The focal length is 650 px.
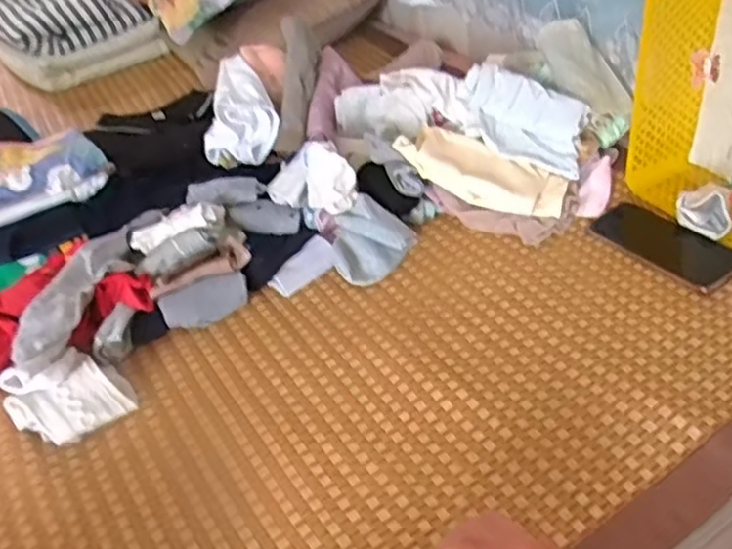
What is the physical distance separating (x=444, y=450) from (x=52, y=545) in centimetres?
33.0

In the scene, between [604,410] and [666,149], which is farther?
[666,149]

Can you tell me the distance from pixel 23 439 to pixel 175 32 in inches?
30.58

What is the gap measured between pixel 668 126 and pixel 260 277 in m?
0.54

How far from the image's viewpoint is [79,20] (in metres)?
1.40

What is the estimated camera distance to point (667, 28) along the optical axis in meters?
0.71

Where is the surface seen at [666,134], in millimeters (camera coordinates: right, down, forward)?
(385, -179, 794)

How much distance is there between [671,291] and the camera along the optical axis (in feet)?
2.15

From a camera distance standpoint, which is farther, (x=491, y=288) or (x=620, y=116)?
(x=620, y=116)

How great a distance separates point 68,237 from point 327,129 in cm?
35.9

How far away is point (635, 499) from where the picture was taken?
0.48 metres

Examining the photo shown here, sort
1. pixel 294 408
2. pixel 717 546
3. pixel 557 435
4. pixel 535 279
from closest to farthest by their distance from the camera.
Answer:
pixel 717 546 → pixel 557 435 → pixel 294 408 → pixel 535 279

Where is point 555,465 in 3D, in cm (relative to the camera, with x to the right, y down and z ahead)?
(16.1, 16.1, 52.8)

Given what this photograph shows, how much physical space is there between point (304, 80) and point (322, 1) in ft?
1.60

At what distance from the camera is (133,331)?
2.424 ft

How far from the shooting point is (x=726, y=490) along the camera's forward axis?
0.48m

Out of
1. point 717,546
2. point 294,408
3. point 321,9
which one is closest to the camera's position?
point 717,546

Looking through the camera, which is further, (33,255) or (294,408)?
(33,255)

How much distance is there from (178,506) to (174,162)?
53.7 centimetres

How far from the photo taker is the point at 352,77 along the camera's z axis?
962 millimetres

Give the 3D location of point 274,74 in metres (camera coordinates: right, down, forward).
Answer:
(-0.124, -0.280, 0.937)

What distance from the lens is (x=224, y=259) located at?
0.74 m

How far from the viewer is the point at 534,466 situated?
531mm
